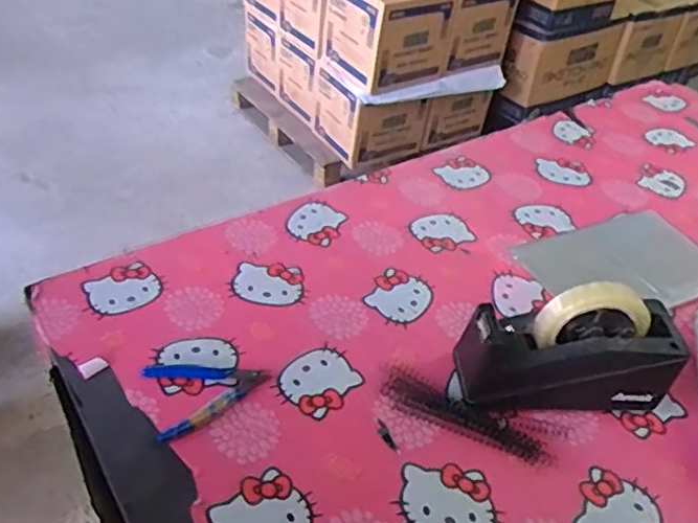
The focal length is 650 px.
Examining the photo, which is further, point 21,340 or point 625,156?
point 21,340

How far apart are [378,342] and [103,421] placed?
295 millimetres

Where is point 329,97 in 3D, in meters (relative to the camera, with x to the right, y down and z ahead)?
(-0.076, -0.629, 2.505)

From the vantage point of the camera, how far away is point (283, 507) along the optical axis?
0.571m

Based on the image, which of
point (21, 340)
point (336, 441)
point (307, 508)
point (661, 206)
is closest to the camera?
point (307, 508)

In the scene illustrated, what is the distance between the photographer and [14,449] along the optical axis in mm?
1630

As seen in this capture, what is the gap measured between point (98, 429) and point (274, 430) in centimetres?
16.6

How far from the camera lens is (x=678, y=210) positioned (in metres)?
0.989

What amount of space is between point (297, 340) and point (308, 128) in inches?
80.53

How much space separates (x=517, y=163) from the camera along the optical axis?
104.6 cm

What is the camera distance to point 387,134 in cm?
245.3

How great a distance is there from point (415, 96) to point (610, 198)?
1.483 meters

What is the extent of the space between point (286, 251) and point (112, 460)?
339 mm

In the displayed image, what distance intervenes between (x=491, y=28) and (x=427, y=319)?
1992 mm

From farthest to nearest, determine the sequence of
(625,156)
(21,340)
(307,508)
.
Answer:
(21,340) > (625,156) > (307,508)

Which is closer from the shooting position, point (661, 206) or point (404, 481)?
point (404, 481)

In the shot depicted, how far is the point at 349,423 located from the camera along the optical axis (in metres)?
0.646

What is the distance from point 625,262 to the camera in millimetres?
888

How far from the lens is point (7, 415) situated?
1.703 metres

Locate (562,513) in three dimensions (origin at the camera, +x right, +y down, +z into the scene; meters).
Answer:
(0.193, 0.228, 0.593)

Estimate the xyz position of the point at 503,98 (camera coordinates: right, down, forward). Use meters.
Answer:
(0.642, -0.675, 2.714)

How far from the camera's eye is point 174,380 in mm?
660

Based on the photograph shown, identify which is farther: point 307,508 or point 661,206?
point 661,206
